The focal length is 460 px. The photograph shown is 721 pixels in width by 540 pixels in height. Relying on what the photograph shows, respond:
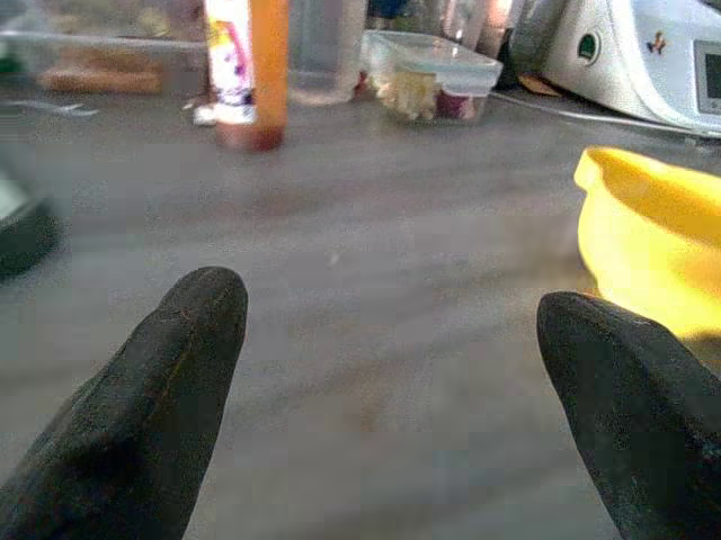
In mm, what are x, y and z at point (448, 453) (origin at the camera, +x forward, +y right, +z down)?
(145, 27, 60)

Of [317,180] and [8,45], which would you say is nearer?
[317,180]

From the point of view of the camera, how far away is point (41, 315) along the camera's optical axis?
17.1 centimetres

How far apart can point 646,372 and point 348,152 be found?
0.301 metres

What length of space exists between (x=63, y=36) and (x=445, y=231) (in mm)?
345

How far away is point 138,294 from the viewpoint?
187 millimetres

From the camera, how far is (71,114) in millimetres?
337

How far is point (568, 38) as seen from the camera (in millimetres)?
606

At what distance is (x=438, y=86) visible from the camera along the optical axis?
396 millimetres

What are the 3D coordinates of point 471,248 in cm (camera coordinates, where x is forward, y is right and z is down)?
(25.0, 5.9, -1.0)

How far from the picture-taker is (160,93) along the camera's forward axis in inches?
15.57

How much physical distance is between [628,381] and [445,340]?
118 millimetres

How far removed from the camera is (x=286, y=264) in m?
0.216

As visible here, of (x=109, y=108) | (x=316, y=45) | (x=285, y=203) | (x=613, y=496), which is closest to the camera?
(x=613, y=496)

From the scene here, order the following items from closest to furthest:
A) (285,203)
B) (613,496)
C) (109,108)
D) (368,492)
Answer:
(613,496) → (368,492) → (285,203) → (109,108)

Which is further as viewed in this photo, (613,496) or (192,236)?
(192,236)

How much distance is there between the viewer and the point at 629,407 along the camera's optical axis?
0.069 m

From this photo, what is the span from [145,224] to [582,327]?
212 mm

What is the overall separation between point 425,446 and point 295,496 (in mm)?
44

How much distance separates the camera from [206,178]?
27.9 centimetres

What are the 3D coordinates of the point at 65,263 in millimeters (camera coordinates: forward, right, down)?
(197, -131, -1)

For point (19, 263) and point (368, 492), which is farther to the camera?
point (19, 263)
